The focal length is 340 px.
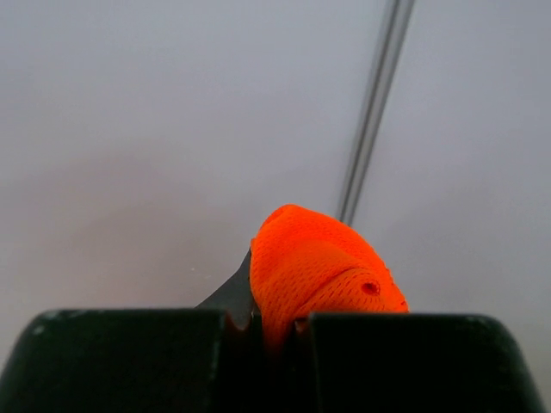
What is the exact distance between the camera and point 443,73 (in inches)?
19.74

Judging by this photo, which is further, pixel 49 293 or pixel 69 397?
pixel 49 293

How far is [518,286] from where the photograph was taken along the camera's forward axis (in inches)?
22.17

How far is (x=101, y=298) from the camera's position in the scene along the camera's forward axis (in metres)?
0.485

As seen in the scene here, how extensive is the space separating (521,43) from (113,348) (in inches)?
22.39

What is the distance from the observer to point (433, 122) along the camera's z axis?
54.3 centimetres

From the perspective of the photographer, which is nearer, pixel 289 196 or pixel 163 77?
pixel 163 77

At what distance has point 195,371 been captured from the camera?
3.1cm

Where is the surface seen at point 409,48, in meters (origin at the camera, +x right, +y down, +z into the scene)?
(0.203, -0.249, 0.517)

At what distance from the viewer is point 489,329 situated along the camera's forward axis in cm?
3.3

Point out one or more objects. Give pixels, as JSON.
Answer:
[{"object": "orange fabric", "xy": [318, 267]}]

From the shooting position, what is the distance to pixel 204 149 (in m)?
0.427

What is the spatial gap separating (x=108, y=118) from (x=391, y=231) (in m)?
0.552

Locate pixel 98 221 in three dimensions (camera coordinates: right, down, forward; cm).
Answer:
(-22.7, 1.6, 42.2)

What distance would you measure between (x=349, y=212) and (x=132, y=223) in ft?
1.443

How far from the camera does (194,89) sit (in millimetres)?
385

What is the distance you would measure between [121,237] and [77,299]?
119 millimetres

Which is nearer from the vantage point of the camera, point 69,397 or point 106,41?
point 69,397
